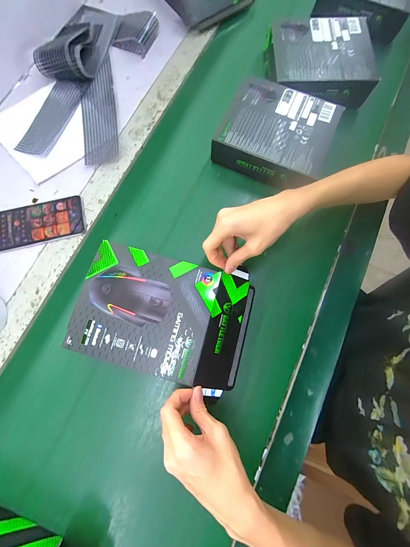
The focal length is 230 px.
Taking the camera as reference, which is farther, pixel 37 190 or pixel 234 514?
pixel 37 190

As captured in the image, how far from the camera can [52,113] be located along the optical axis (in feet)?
1.47

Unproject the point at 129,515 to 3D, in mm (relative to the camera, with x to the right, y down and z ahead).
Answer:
(-104, 331, 328)

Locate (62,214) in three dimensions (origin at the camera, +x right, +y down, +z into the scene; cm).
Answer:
(-24.6, -10.2, 39.7)

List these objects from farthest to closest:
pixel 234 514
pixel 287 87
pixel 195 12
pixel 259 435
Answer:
pixel 195 12 > pixel 287 87 > pixel 259 435 > pixel 234 514

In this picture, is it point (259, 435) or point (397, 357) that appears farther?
point (259, 435)

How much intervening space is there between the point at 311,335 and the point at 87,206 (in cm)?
43.9

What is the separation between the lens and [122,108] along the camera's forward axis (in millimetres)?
437

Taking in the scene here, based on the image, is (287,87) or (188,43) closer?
(287,87)

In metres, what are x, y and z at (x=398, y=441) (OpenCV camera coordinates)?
(0.192, 0.165, 0.232)

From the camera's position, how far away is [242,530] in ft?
0.79

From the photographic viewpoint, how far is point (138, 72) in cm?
46.5

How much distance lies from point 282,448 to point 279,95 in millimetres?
566

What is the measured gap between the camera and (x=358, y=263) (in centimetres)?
38.2

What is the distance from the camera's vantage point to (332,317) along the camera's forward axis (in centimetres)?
37.2

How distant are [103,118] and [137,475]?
60.3 centimetres

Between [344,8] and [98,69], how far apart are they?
0.52 metres

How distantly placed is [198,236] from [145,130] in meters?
0.24

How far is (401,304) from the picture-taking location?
39.1 cm

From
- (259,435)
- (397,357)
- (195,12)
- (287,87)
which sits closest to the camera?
(397,357)

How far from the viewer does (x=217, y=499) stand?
0.794ft

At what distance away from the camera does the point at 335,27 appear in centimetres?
42.6

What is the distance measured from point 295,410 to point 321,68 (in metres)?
0.58
